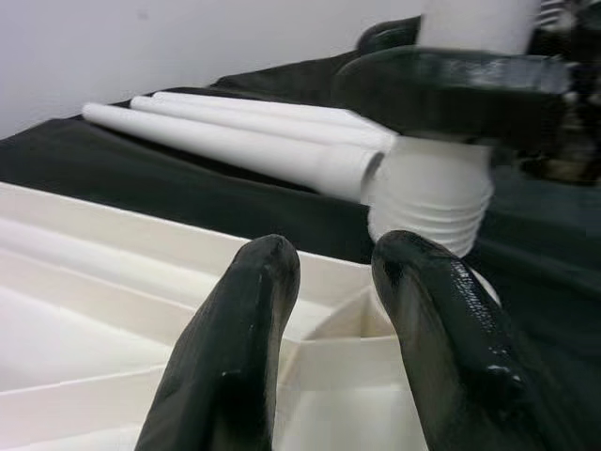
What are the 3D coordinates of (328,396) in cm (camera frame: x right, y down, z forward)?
(0.9, 6.4, 14.2)

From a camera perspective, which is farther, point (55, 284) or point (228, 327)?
point (55, 284)

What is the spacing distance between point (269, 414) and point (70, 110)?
1.641ft

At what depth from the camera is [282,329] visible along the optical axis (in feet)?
0.26

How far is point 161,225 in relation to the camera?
0.20 metres

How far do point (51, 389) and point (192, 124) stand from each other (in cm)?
22.5

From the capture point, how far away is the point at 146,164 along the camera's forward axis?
1.035 feet

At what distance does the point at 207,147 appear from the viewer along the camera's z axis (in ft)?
0.97

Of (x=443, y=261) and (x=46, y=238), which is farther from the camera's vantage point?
(x=46, y=238)

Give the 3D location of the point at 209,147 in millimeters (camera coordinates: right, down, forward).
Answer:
(-72, -59, 294)

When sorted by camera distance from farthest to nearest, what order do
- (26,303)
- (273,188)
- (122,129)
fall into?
(122,129) > (273,188) > (26,303)

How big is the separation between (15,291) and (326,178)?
18.6 centimetres

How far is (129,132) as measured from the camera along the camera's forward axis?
360 mm

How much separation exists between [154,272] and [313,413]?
0.11m

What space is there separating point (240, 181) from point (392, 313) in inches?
8.03

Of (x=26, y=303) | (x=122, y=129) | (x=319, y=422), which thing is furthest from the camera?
(x=122, y=129)

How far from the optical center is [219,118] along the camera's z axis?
0.35 m

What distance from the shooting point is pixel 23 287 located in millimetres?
209

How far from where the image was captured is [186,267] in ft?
0.66

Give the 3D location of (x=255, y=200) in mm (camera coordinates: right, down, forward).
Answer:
(-32, -16, 254)

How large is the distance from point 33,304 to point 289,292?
187 mm

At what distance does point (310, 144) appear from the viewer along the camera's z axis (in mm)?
265

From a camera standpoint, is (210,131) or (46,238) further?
(210,131)
